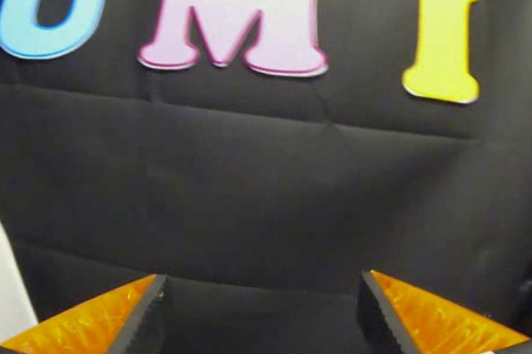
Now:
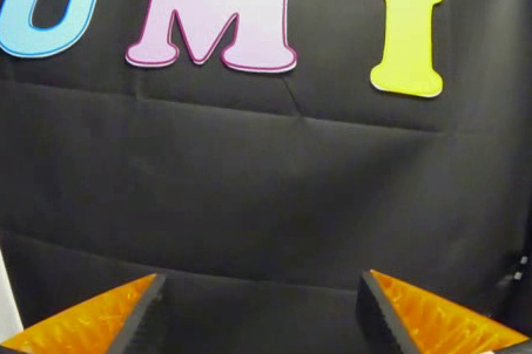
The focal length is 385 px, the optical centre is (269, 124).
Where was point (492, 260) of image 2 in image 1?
[516, 270]
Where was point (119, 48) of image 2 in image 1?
[132, 49]
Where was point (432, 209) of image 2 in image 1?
[461, 220]
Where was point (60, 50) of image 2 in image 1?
[68, 51]
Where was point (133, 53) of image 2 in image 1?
[147, 54]
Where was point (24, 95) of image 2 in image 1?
[31, 100]
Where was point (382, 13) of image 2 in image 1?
[415, 11]
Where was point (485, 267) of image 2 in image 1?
[509, 277]
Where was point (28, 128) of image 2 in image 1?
[37, 134]
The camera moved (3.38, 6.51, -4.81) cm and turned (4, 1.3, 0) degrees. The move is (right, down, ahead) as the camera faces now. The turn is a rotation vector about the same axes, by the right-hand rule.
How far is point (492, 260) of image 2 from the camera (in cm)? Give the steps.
Match in image 1: (516, 270)
Lens distortion: too large to triangulate
Estimated depth ≈ 68.4 cm
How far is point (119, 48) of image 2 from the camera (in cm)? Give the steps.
Match in image 1: (132, 49)
Lens distortion: too large to triangulate
Estimated depth ≈ 78.3 cm
